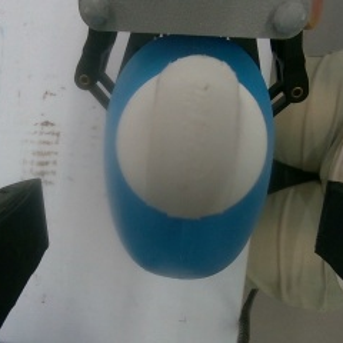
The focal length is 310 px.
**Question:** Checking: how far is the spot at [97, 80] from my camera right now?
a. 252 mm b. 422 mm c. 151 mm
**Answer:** c. 151 mm

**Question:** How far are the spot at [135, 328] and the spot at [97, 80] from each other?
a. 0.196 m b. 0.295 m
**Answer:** b. 0.295 m

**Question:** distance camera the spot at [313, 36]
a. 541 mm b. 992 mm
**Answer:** b. 992 mm

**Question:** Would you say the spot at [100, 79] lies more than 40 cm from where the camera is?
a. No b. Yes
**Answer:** a. No

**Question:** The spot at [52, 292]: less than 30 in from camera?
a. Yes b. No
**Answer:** a. Yes

